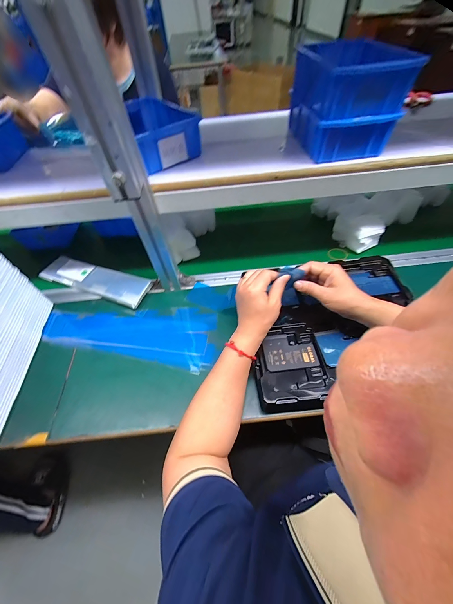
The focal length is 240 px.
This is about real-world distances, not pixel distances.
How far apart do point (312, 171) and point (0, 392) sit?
2.182 ft

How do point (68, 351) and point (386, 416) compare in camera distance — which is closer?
point (386, 416)

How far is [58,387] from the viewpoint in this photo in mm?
451

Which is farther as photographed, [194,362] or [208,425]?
[194,362]

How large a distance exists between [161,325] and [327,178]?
42.7 cm

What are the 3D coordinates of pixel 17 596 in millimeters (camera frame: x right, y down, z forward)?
(-706, 998, 788)

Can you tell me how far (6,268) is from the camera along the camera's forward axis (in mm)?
454

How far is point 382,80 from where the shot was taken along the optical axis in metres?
0.35

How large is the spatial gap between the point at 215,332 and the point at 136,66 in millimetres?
599

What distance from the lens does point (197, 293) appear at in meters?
0.57

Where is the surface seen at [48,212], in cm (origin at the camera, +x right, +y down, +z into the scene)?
(-32.2, -16.1, 43.9)

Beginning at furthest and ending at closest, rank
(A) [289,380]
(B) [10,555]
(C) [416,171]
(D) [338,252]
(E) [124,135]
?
(B) [10,555] → (D) [338,252] → (C) [416,171] → (A) [289,380] → (E) [124,135]

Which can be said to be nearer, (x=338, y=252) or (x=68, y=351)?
(x=68, y=351)

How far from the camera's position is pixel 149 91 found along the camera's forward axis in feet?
1.85

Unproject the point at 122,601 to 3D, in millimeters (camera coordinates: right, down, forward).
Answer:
(-368, 1061, 826)

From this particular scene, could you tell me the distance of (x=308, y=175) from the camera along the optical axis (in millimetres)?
431

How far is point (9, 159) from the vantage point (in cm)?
48.7

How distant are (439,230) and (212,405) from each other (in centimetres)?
116.0

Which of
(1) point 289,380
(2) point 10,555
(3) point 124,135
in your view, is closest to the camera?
(3) point 124,135

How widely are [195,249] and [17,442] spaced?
1.695ft

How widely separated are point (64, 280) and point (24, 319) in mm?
128

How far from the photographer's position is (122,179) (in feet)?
1.07

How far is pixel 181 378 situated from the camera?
0.45 m
